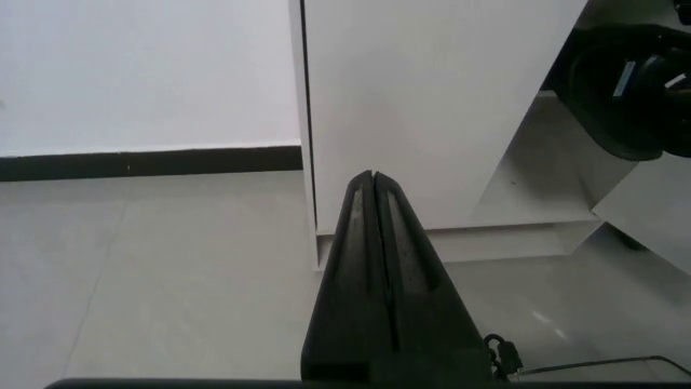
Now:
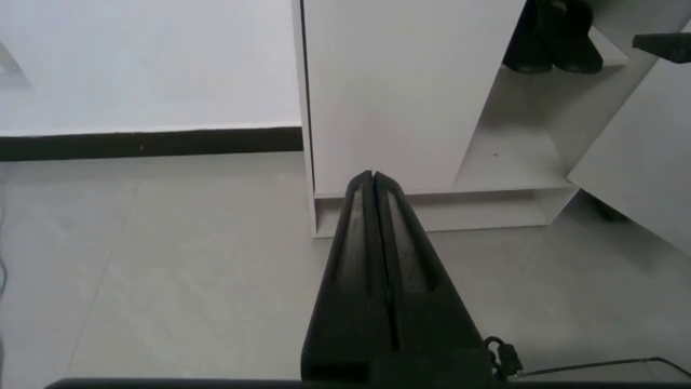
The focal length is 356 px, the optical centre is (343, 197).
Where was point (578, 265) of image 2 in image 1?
[601, 303]
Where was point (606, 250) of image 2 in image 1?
[631, 285]
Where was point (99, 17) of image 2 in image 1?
[76, 30]
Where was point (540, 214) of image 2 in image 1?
[560, 245]
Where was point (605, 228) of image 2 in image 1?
[630, 260]
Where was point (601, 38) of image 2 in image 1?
hidden
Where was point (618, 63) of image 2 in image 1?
hidden
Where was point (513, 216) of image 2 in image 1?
[530, 247]
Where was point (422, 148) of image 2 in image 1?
[437, 185]
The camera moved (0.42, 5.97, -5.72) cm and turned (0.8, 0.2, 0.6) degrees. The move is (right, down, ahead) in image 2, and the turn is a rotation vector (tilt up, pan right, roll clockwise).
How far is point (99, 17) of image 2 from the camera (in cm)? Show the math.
In image 1: (76, 30)
Lens distortion: small
Corrected for the turn = (76, 30) rotated by (-0.8, -0.2, -0.6) degrees = (74, 38)
Parallax in x = 74 - 99 = -25 px
Pixels from centre = 74 - 343 = -269 px
Depth = (focal length * move right - pixels from centre * move ahead) / parallax = (356 * 0.42 - (-269) * (-5.72)) / (-25) = (149.52 - 1538.68) / (-25) = -1389.16 / (-25) = 55.6 cm
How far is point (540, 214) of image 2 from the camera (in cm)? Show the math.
In image 1: (560, 245)
Lens distortion: small
Corrected for the turn = (560, 245) rotated by (-0.8, -0.2, -0.6) degrees = (559, 248)
Parallax in y = 248 - 214 = 34 px
Pixels from centre = 248 - 197 = 51 px
Depth = (focal length * move down - pixels from centre * move ahead) / parallax = (356 * 5.97 - 51 * (-5.72)) / 34 = (2125.32 - (-291.72)) / 34 = 2417.04 / 34 = 71.1 cm
